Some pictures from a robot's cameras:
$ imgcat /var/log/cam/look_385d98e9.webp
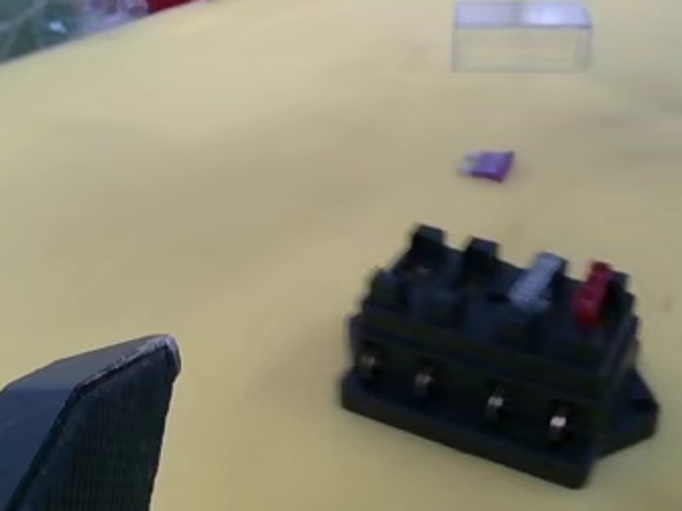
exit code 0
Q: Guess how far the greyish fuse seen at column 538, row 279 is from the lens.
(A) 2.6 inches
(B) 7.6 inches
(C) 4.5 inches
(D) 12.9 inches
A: (B) 7.6 inches
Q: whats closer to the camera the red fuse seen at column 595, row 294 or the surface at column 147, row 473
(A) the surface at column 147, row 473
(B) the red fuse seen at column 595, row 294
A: (A) the surface at column 147, row 473
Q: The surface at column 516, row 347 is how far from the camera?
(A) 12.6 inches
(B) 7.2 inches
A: (B) 7.2 inches
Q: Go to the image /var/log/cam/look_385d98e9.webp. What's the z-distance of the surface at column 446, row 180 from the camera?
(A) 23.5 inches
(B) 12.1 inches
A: (B) 12.1 inches
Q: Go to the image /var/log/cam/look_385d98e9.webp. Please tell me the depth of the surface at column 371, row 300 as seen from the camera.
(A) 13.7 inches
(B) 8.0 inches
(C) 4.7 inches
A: (B) 8.0 inches
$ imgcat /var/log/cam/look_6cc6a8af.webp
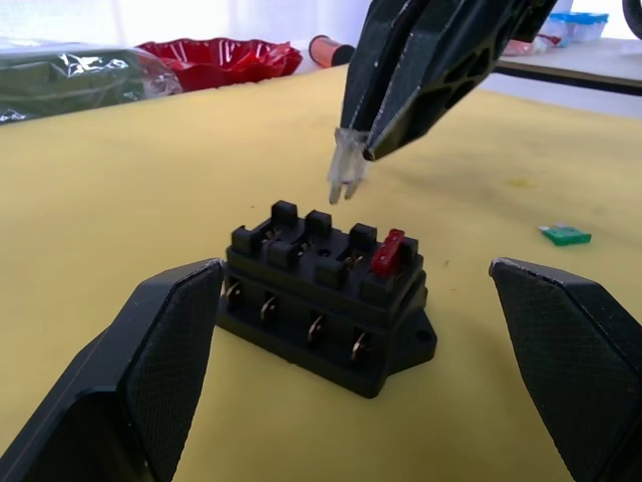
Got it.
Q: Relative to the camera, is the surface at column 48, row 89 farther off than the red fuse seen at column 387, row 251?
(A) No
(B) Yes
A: (B) Yes
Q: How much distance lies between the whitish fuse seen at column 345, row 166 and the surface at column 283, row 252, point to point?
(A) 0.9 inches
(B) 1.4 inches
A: (B) 1.4 inches
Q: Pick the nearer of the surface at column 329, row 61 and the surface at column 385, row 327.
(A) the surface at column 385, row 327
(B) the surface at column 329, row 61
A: (A) the surface at column 385, row 327
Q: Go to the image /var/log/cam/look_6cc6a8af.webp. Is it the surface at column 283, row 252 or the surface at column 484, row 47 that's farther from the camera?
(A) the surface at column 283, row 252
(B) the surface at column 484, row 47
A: (A) the surface at column 283, row 252
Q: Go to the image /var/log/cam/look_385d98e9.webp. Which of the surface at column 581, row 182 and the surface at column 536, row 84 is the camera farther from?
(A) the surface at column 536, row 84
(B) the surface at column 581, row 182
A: (A) the surface at column 536, row 84
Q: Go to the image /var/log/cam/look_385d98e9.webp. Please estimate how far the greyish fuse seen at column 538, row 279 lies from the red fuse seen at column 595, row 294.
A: 0.6 inches
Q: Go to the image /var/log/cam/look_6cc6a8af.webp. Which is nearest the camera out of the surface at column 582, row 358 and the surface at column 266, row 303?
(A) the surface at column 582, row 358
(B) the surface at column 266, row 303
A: (A) the surface at column 582, row 358
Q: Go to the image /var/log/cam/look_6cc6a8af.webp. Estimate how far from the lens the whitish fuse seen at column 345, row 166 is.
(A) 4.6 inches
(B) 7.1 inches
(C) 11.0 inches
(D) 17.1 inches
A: (A) 4.6 inches
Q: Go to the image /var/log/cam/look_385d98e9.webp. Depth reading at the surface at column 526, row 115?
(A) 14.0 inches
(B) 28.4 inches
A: (A) 14.0 inches
